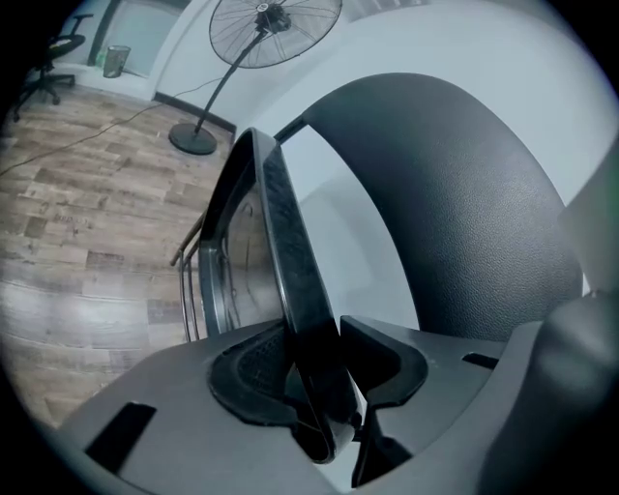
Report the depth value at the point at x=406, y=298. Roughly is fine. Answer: 23 centimetres.
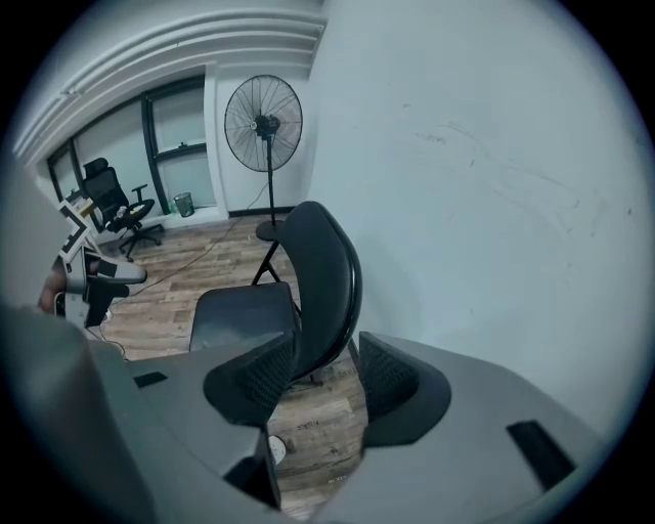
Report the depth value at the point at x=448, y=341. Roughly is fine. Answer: 29 centimetres.
